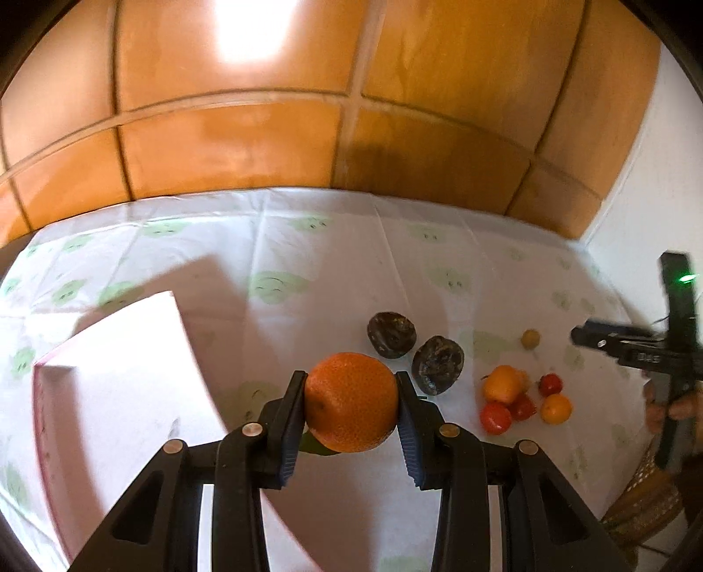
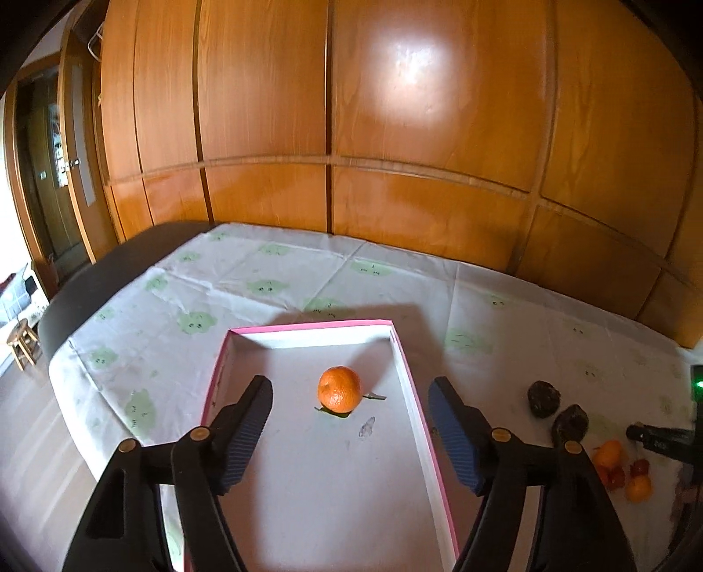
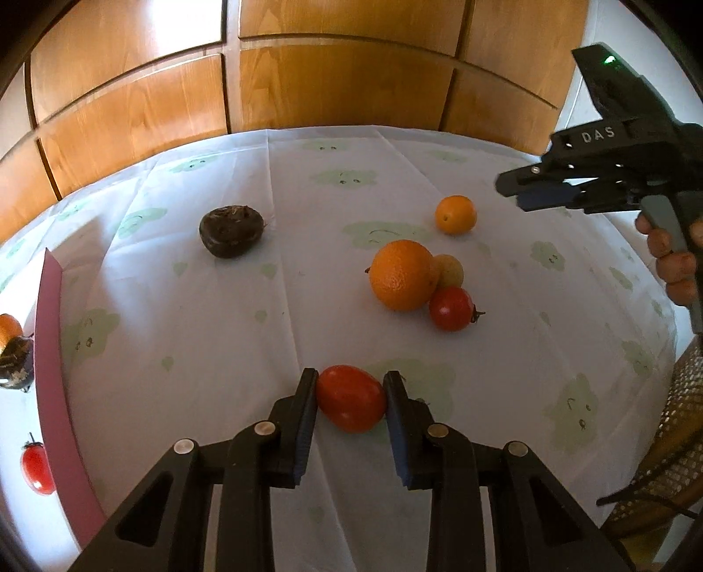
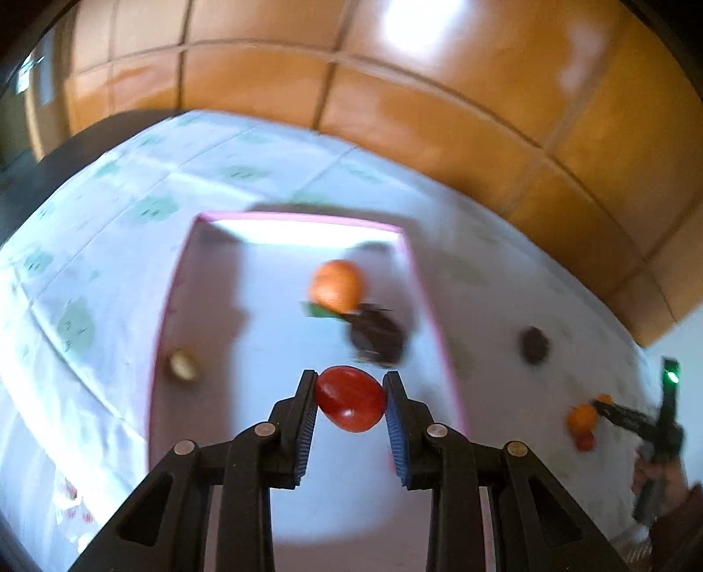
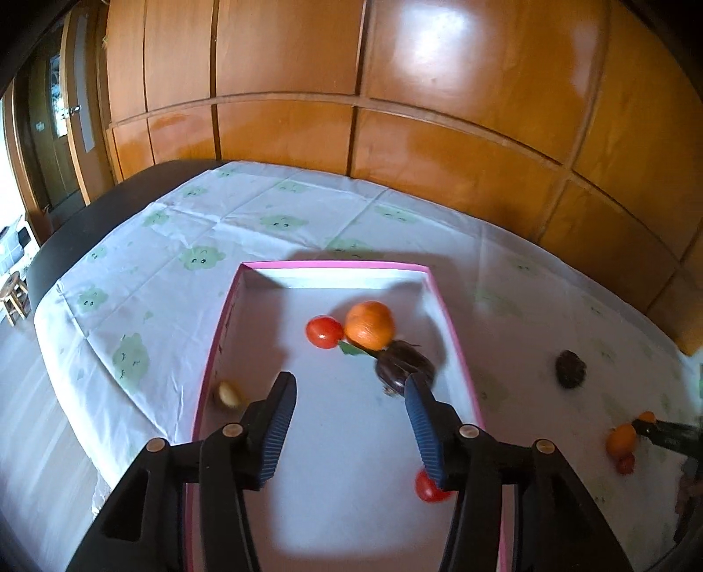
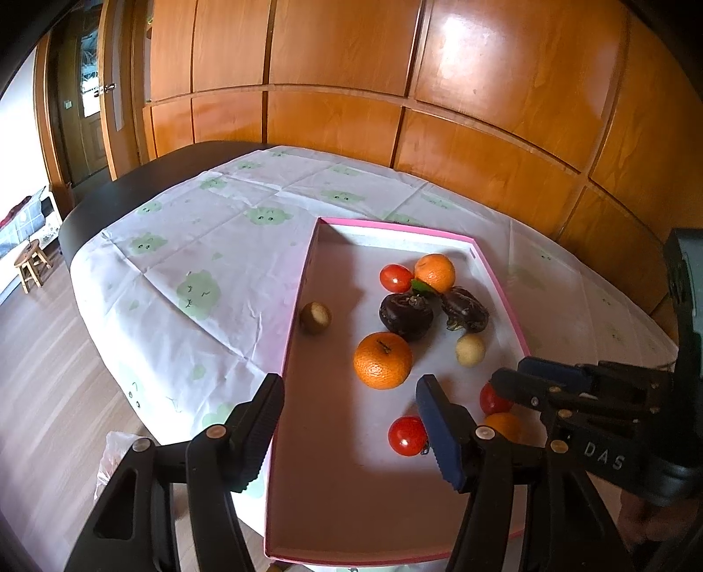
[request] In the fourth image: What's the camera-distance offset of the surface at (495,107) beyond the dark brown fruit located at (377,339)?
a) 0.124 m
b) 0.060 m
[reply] a
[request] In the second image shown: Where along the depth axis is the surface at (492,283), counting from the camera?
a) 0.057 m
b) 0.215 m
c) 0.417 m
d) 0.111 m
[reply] c
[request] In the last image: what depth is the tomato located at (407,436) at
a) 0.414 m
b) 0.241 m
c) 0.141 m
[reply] c
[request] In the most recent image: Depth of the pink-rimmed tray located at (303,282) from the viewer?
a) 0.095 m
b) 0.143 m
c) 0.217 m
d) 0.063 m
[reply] c
